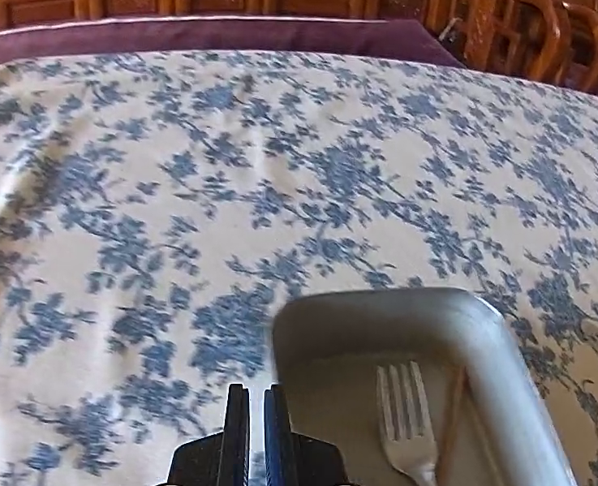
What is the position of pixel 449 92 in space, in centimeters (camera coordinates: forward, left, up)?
(60.6, -19.6, 19.5)

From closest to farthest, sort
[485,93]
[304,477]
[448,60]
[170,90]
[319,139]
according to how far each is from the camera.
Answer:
[304,477] < [319,139] < [170,90] < [485,93] < [448,60]

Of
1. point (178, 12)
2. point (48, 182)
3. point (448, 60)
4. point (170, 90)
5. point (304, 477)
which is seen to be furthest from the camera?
point (178, 12)

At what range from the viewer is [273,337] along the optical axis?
0.731ft

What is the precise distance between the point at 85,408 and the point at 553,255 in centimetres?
36.4

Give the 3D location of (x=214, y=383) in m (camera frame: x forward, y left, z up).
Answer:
(0.254, 0.044, -0.074)

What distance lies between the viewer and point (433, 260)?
0.351m

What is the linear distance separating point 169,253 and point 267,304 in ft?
0.252

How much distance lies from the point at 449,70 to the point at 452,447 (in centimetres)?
58.1

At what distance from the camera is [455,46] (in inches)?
43.78

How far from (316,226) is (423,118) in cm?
24.4

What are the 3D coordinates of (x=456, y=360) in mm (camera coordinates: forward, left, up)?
(273, -92, -66)

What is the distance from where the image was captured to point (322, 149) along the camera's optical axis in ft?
1.480

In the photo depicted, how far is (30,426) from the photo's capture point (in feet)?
0.705

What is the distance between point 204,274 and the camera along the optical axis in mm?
313

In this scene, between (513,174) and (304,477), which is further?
(513,174)

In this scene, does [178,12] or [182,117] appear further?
[178,12]

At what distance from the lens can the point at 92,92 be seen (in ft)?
1.609

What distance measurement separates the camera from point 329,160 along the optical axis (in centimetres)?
43.9

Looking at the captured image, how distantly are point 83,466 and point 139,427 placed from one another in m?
0.036

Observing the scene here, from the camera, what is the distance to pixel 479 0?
3.249 feet

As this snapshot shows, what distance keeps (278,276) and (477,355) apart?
0.135 meters
